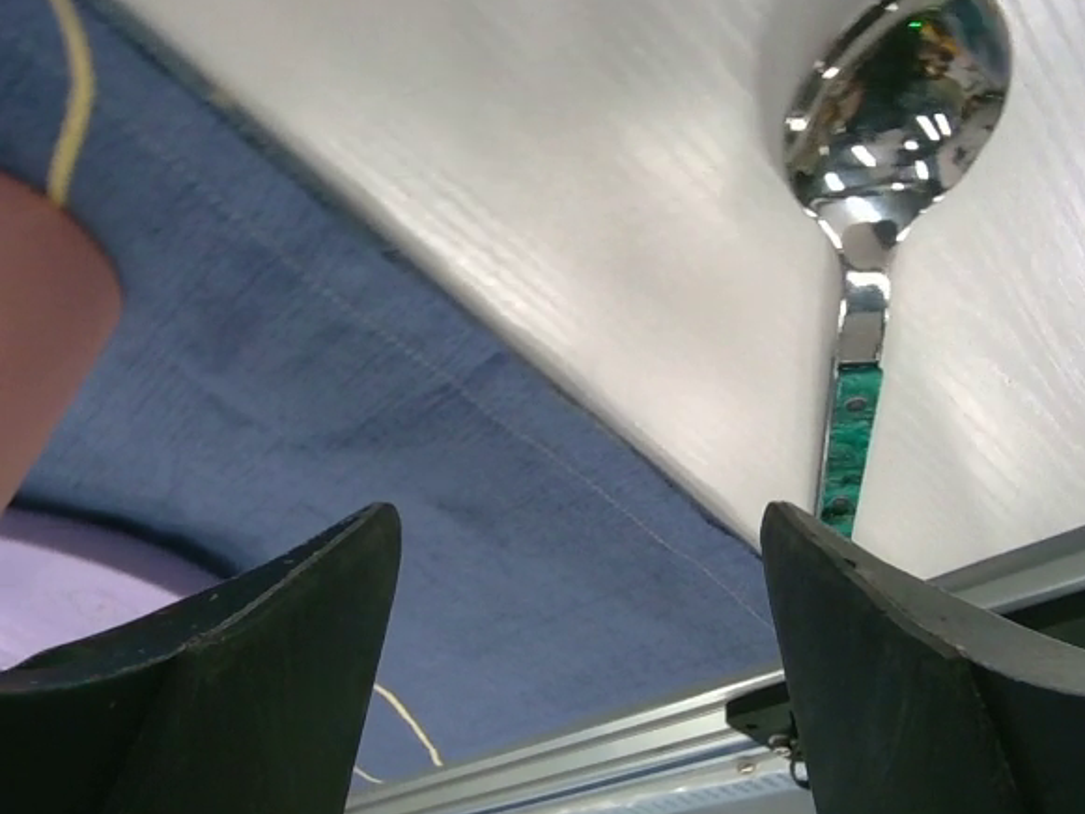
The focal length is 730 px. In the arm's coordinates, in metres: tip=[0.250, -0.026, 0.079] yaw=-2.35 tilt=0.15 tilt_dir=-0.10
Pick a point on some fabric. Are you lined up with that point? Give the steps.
Fabric: at (288, 381)
Where the gripper would land: (604, 320)
Offset right in the picture ≈ -0.094 m
Offset up in the picture ≈ -0.028 m
Picture right, in the arm's axes = (cos(yaw), sin(yaw)) = (cos(-2.35), sin(-2.35)) = (-0.703, -0.711)
Picture up, in the arm's axes = (-sin(yaw), cos(yaw)) = (0.711, -0.703)
Move = offset right × picture right + offset up × picture up = -0.094 × (-0.703, -0.711) + (-0.028) × (0.711, -0.703) = (0.046, 0.087) m
Goal = tip + move = (0.250, -0.026) + (0.046, 0.087) = (0.296, 0.061) m
Distance to move = √(0.046² + 0.087²) = 0.098 m
Lined up (within 0.02 m)? 0.098 ≥ 0.02, so no
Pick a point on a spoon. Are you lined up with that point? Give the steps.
Spoon: at (893, 114)
Where the gripper would land: (604, 320)
Offset right in the picture ≈ 0.054 m
Offset up in the picture ≈ 0.066 m
Picture right, in the arm's axes = (cos(yaw), sin(yaw)) = (cos(-2.35), sin(-2.35)) = (-0.703, -0.711)
Picture up, in the arm's axes = (-sin(yaw), cos(yaw)) = (0.711, -0.703)
Move = offset right × picture right + offset up × picture up = 0.054 × (-0.703, -0.711) + 0.066 × (0.711, -0.703) = (0.009, -0.085) m
Goal = tip + move = (0.250, -0.026) + (0.009, -0.085) = (0.259, -0.111) m
Distance to move = √(0.009² + (-0.085)²) = 0.085 m
Lined up (within 0.02 m)? 0.085 ≥ 0.02, so no
